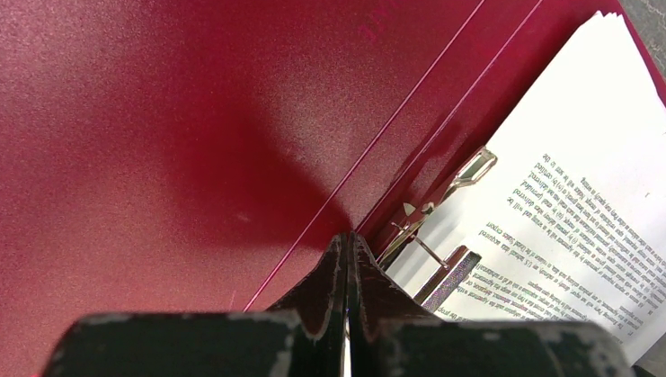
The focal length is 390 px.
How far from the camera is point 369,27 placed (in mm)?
120

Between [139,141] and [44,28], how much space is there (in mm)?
34

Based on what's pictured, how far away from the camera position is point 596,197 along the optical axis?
17.5 cm

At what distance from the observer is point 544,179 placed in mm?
162

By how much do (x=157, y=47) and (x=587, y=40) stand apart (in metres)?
0.147

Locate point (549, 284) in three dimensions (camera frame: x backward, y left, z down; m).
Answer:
(-0.192, -0.111, 0.049)

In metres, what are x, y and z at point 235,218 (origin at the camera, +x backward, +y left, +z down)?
(-0.134, 0.033, 0.010)

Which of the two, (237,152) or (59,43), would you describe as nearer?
(59,43)

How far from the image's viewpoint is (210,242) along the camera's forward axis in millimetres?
136

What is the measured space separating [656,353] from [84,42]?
0.374 metres

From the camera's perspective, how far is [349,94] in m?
0.127

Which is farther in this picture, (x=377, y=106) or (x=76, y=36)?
(x=377, y=106)

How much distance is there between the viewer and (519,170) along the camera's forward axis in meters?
0.156

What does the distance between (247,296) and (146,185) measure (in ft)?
0.180

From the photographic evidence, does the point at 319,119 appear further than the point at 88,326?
Yes

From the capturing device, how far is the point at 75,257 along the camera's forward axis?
0.412 ft

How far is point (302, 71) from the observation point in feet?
0.395

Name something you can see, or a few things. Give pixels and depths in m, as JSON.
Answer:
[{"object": "red cover", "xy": [145, 114], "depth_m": 0.114}, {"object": "metal clip", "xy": [462, 180], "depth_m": 0.150}, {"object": "files", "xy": [594, 168], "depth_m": 0.167}]
